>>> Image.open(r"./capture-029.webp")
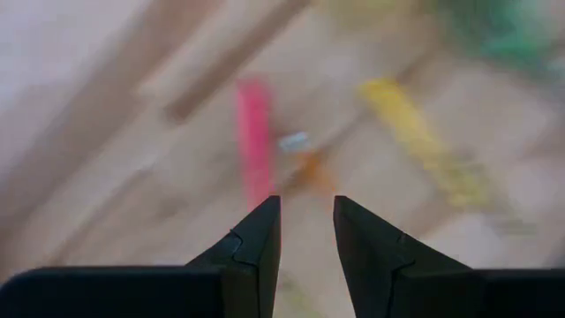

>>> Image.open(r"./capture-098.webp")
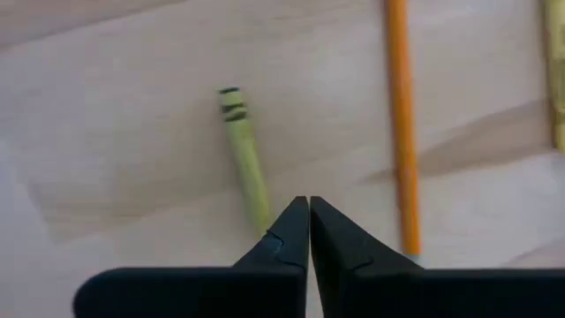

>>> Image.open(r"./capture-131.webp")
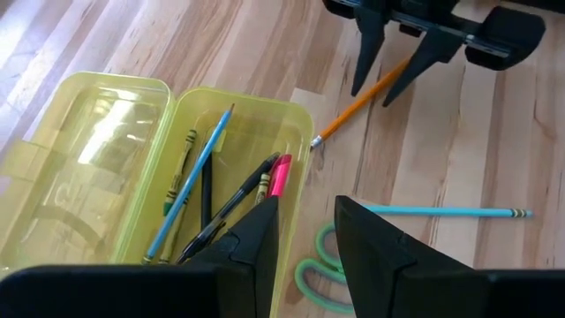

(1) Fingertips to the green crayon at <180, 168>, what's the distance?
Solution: About 219 mm
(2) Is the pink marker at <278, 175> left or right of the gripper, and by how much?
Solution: 17 mm left
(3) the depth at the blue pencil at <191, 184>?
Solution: About 281 mm
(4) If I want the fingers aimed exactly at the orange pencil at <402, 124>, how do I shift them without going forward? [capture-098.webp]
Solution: 45 mm right, 26 mm up
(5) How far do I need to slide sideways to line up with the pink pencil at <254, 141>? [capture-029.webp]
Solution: 34 mm left
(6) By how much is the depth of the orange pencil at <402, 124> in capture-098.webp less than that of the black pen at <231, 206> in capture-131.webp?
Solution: 142 mm
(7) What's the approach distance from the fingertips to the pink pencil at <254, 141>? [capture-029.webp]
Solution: About 123 mm
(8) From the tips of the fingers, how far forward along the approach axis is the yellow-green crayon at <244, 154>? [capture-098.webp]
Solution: About 20 mm
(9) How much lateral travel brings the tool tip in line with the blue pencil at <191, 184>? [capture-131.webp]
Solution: 103 mm left
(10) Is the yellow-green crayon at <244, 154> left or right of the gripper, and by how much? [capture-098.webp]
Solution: 27 mm left
